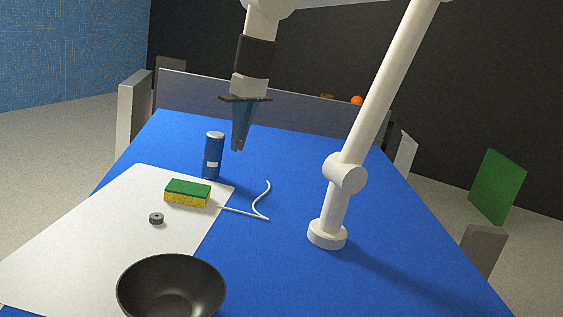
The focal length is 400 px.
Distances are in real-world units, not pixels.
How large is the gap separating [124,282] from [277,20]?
49.9 cm

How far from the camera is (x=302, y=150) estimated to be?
5.056ft

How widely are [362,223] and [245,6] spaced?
0.669m

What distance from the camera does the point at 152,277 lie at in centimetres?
71.3

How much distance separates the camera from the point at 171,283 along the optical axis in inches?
28.54

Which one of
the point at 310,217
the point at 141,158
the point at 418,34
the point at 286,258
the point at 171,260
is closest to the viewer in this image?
the point at 171,260

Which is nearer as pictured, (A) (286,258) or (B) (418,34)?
(B) (418,34)

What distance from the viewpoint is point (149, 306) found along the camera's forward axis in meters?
0.676

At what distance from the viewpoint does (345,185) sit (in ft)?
2.890

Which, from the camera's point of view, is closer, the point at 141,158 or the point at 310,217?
the point at 310,217

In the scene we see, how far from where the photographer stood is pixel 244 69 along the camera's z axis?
671 mm

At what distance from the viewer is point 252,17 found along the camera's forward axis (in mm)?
649

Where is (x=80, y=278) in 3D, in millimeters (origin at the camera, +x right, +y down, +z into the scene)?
(-353, 212, 707)

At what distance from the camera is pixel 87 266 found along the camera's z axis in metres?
0.738

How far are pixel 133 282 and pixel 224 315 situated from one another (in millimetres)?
164

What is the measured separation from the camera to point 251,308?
0.725 metres

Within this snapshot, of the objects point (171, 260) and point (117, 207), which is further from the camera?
point (117, 207)

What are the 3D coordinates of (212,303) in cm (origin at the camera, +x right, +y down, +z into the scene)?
(-11.8, 24.7, 68.5)

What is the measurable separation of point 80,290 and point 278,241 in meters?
0.423

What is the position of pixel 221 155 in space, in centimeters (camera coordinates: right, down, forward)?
(-17.1, -1.0, 114.3)

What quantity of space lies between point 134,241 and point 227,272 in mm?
204

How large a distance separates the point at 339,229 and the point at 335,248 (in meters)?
0.046

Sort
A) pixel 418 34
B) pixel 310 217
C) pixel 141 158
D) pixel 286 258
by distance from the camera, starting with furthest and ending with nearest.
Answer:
pixel 141 158
pixel 310 217
pixel 286 258
pixel 418 34
